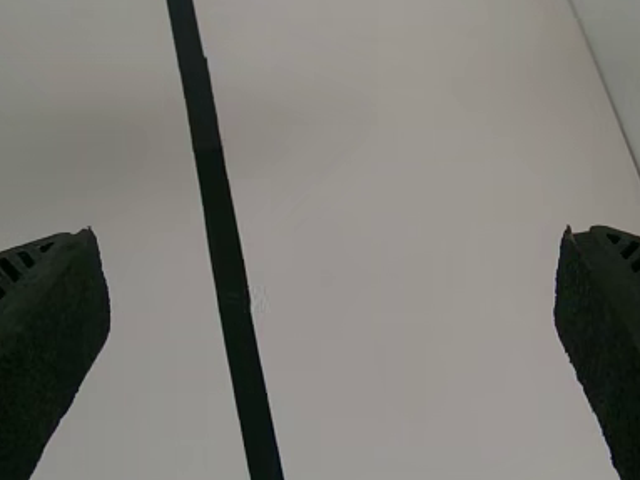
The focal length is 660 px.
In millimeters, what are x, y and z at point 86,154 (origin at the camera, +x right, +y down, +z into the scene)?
(-148, -55, 430)

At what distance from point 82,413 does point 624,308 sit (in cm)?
35.2

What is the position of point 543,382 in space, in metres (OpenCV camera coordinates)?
(0.145, 0.092, 0.419)

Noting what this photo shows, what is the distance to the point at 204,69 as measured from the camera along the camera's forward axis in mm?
460

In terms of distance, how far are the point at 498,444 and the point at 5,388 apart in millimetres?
367

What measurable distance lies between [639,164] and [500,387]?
0.692 feet

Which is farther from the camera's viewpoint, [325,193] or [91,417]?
[325,193]

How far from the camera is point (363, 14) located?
19.39 inches

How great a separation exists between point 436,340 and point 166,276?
0.568 feet

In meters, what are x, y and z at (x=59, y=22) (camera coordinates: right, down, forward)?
(-0.178, -0.149, 0.456)

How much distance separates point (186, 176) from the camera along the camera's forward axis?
0.43 m

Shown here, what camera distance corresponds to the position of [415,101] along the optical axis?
0.47m

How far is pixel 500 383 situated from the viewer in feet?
1.36

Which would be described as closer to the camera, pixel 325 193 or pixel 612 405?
pixel 612 405

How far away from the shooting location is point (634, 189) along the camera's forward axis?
1.558 feet

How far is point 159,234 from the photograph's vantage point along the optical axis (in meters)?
0.42

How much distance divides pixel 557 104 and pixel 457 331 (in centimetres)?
20.1

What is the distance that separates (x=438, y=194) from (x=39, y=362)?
0.38 meters

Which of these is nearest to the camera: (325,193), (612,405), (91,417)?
(612,405)

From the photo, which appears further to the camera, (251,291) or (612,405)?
(251,291)

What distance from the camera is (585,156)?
18.85 inches

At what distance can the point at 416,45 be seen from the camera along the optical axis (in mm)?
489

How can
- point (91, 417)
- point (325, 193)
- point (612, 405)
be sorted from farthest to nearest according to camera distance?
point (325, 193), point (91, 417), point (612, 405)
